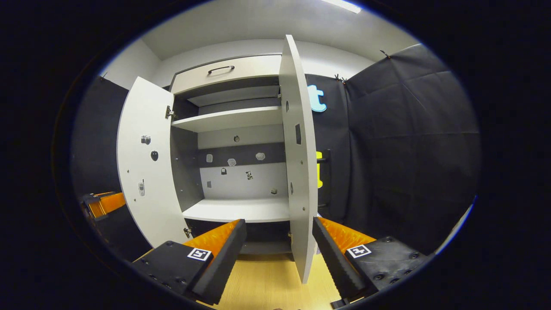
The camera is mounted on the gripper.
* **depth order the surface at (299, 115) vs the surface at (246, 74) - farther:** surface at (246, 74)
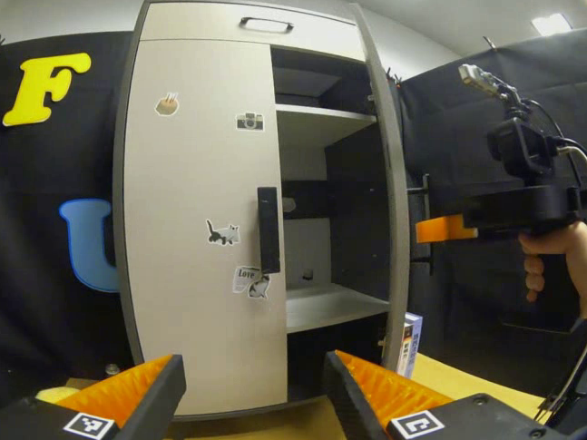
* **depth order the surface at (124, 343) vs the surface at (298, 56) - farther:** surface at (124, 343)
